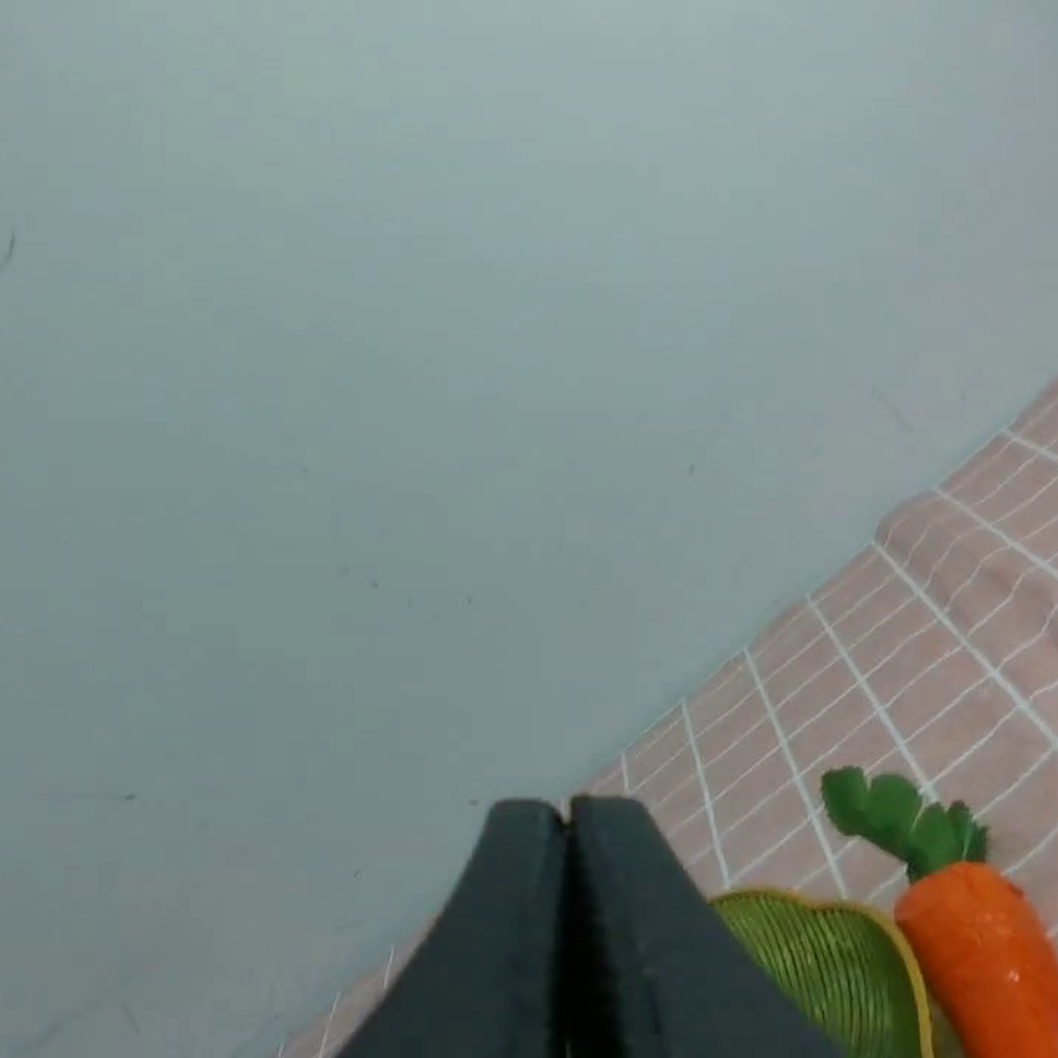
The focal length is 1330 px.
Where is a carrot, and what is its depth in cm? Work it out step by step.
Location: (969, 920)
Endpoints: (908, 942), (1010, 883)
Size in the image = √((1010 − 908)² + (942 − 883)²) = 118 px
Physical size ≈ 3.5 cm
Distance from the camera = focal length × physical size / size in the image = 1330 × 3.5 / 118 = 39.4 cm
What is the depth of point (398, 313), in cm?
67.5
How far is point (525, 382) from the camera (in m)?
0.70
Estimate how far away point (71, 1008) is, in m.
0.79
